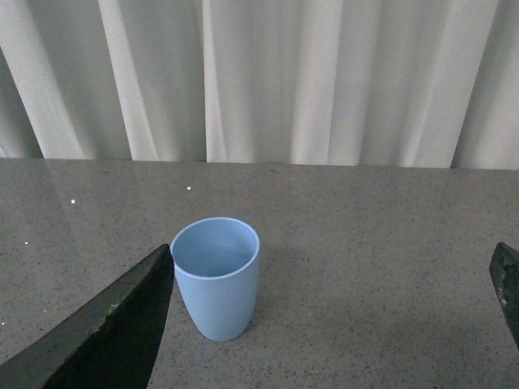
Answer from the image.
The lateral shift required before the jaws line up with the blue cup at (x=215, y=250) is 9 cm left.
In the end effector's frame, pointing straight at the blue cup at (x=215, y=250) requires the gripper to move down.
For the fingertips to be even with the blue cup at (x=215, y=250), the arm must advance 22 cm.
